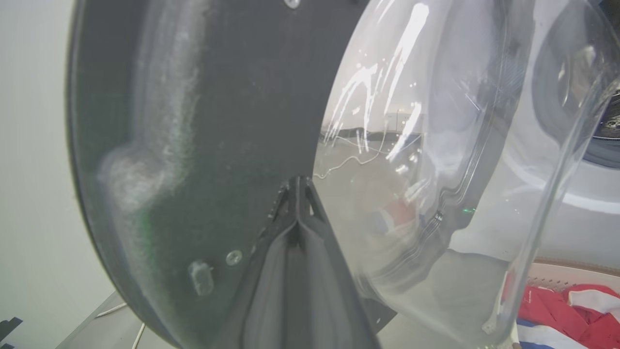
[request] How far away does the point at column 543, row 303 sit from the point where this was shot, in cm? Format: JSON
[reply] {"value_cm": 39.5}
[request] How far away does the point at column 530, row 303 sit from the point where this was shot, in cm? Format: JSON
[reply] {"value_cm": 40.5}
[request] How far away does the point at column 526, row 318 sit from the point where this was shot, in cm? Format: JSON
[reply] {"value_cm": 39.0}
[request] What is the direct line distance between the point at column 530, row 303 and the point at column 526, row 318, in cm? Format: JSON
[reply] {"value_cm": 3.1}
